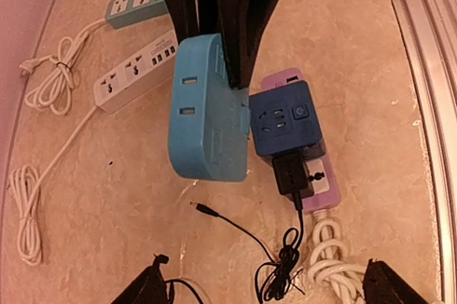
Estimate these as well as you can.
Query: To get the tool pointing straight at the light-blue plug @ (209, 126), which way do I go and by how much? Give it in mm. Answer in a sentence.
Result: Jog 21 millimeters to the left and 28 millimeters up.
Query: With 80 millimeters more along my pointing direction, would I still be short of the purple power strip @ (327, 197)?
Result: yep
Query: How far does the purple power strip @ (327, 197) sit to either side of the jaws? Give it in mm. Answer in a sentence.
Result: I'd say 64 millimeters to the right.
